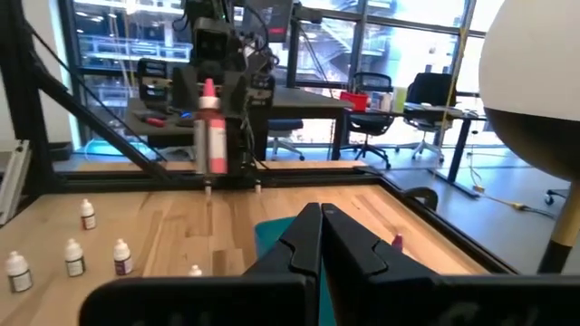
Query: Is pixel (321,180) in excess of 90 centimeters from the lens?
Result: Nope
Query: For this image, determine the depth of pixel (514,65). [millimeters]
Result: 213 millimeters
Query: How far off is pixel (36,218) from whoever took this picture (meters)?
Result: 0.476 meters
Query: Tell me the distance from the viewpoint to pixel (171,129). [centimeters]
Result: 84.2 centimeters
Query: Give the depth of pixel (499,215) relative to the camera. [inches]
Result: 98.0 inches
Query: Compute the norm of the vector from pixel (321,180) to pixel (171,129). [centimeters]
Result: 46.0 centimeters
